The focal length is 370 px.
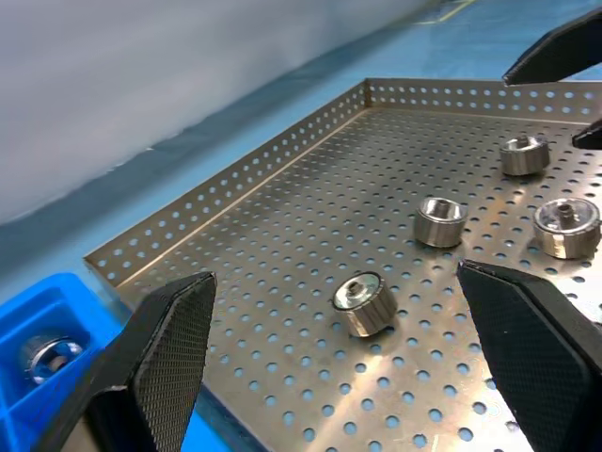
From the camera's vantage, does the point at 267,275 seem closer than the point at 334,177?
Yes

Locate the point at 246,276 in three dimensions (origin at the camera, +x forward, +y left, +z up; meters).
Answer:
(0.293, 0.043, -0.038)

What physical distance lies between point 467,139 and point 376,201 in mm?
135

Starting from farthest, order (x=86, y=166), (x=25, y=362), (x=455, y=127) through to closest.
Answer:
(x=86, y=166) > (x=455, y=127) > (x=25, y=362)

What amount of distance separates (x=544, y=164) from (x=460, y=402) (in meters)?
0.22

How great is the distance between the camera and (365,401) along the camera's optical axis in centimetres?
19.5

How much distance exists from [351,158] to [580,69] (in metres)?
0.22

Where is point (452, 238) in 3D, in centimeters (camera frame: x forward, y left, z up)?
(25.8, -10.6, -0.7)

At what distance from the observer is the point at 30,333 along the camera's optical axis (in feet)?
0.78

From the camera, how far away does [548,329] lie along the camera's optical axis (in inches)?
2.61

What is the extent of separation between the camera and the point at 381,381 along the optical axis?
200mm

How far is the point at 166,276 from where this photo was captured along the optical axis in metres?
0.32

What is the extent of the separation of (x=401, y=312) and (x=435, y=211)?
0.08 m

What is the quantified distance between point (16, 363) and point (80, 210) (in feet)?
0.91

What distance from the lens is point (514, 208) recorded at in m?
0.28

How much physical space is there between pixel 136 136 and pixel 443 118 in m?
0.45

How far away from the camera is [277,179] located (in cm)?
40.1

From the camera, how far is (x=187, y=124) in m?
0.62

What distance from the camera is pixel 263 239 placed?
32.2 centimetres

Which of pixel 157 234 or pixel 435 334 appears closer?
pixel 435 334

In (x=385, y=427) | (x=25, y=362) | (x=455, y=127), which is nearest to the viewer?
(x=385, y=427)

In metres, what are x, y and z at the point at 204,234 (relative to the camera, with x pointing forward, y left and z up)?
(0.351, 0.091, -0.006)

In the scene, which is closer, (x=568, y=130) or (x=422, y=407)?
(x=422, y=407)
